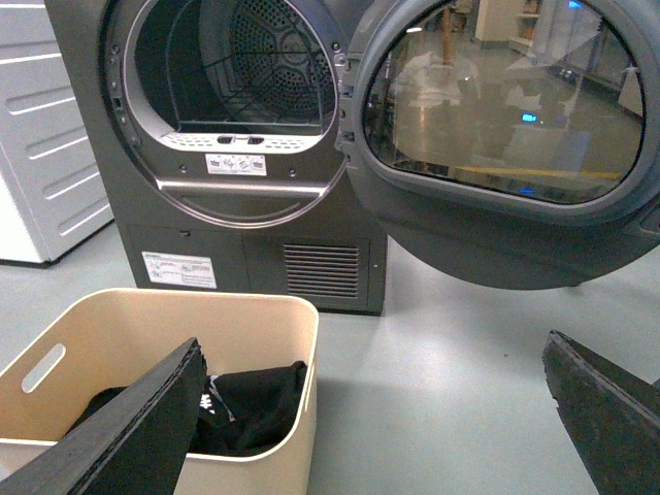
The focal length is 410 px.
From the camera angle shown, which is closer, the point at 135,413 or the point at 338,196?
the point at 135,413

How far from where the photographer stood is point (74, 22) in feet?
2.244

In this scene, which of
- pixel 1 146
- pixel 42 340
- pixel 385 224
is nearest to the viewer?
pixel 42 340

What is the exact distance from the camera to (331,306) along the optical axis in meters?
0.918

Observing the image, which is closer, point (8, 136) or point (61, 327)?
point (61, 327)

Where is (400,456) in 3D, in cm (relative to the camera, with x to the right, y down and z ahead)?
(10.8, 31.6, 63.1)

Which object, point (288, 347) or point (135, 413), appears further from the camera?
point (288, 347)

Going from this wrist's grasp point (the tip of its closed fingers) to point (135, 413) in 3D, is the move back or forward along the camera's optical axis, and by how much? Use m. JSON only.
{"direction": "back", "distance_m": 0.027}

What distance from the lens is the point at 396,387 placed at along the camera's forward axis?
0.752 meters

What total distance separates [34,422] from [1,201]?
727mm

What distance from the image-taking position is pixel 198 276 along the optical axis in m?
0.927

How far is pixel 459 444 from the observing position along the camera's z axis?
648 millimetres

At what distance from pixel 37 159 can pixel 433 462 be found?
3.582ft

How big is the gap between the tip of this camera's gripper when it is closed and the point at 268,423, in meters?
0.473

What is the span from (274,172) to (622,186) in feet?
1.820

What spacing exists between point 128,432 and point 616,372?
0.091m

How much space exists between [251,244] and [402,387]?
1.356 ft

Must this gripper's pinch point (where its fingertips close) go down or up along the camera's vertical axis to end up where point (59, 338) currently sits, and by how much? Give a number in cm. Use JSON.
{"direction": "down", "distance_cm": 9.6}

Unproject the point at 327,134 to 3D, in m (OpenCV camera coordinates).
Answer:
(-0.006, -0.209, 0.729)

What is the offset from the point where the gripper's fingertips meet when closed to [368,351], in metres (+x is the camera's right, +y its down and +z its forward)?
(0.070, 0.179, 0.738)

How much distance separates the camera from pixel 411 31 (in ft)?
1.710

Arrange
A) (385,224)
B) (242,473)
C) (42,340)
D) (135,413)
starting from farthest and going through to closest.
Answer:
(385,224)
(42,340)
(242,473)
(135,413)

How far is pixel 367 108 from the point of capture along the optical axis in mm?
586

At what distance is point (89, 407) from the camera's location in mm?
599

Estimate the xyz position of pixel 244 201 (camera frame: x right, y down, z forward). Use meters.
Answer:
(-0.171, -0.101, 0.820)

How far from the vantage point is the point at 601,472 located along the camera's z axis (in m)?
0.082

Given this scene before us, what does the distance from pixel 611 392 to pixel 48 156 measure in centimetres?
122.0
